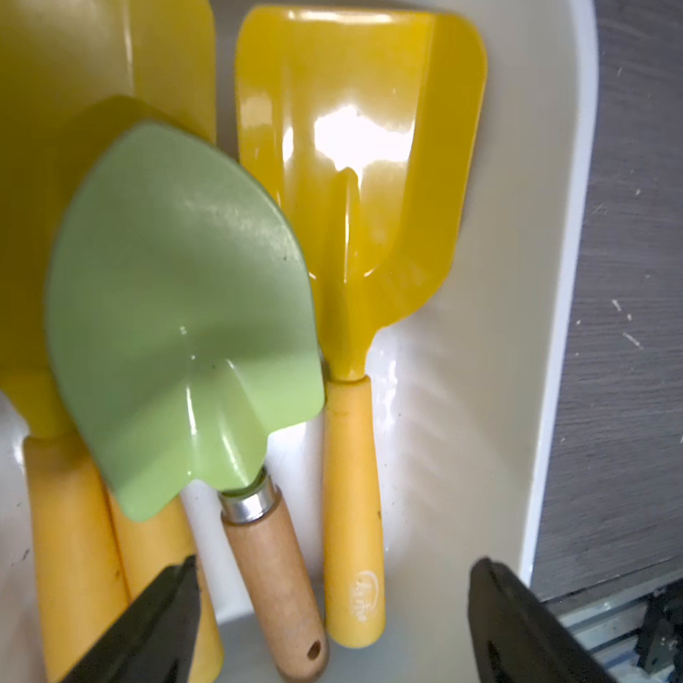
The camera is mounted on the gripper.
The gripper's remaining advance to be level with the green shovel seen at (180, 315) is 38mm.
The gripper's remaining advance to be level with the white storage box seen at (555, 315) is 39mm.
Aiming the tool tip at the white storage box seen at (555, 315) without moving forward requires 60mm to the right and 47mm up.
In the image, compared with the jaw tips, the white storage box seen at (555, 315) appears higher.
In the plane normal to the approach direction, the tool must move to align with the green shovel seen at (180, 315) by 36mm to the left and 48mm up.
